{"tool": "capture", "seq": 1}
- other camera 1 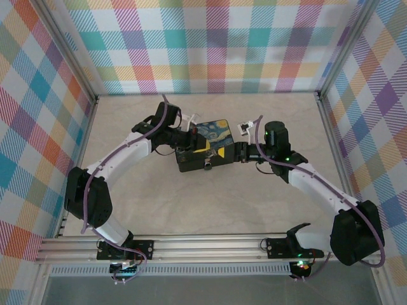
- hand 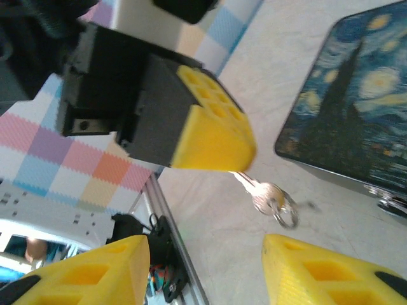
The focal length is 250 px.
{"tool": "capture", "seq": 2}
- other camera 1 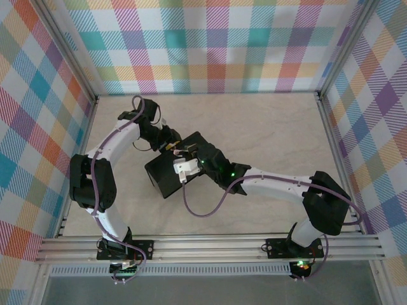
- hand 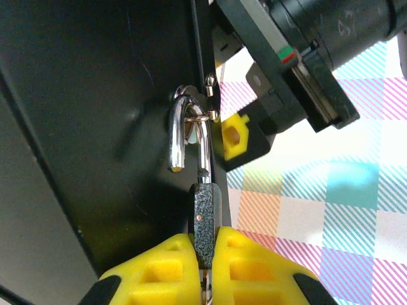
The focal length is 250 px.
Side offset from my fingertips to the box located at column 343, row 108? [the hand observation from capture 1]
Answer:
13.5cm right, approximately.
